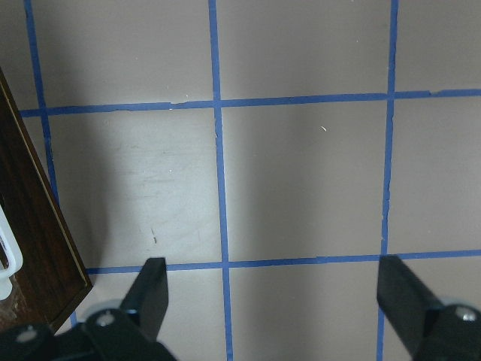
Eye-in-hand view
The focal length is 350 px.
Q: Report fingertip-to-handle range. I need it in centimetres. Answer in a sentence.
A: The gap between the jaw tips and the handle is about 30.3 cm.
